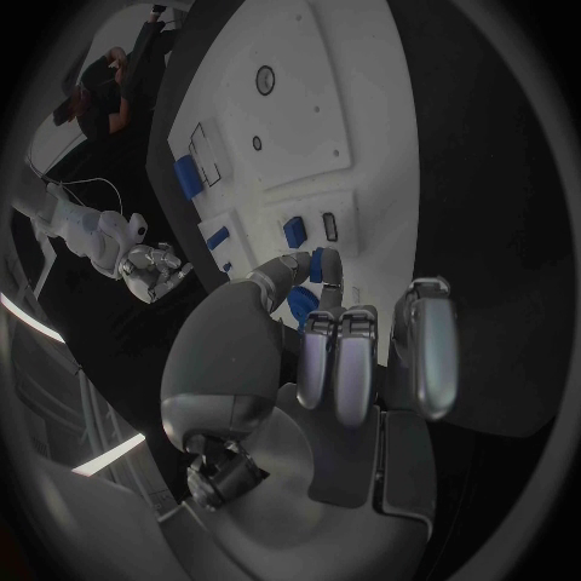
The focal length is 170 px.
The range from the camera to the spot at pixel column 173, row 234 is 55 centimeters.
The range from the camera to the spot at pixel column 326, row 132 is 10 centimeters.
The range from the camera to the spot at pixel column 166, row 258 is 25 centimeters.
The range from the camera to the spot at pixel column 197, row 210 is 30 centimeters.
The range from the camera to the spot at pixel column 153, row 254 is 25 centimeters.
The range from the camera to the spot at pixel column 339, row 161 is 11 centimeters.
